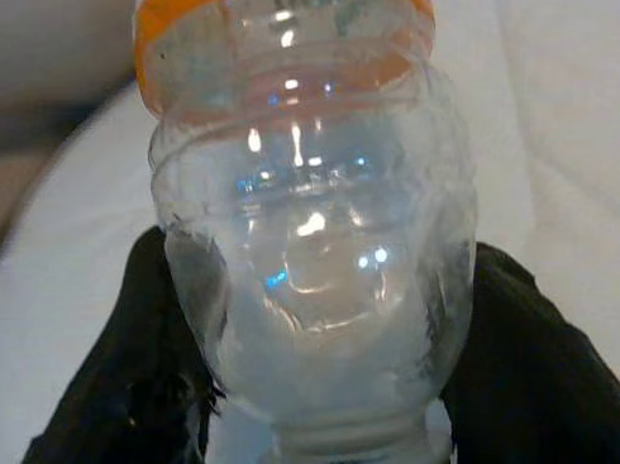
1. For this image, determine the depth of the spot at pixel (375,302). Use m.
0.069 metres
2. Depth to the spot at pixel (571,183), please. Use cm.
12.7 centimetres
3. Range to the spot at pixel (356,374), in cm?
6.9 centimetres
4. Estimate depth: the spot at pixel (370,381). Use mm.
69 millimetres
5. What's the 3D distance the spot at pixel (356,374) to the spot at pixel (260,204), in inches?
1.0 inches
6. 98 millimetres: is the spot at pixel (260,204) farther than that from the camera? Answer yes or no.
no
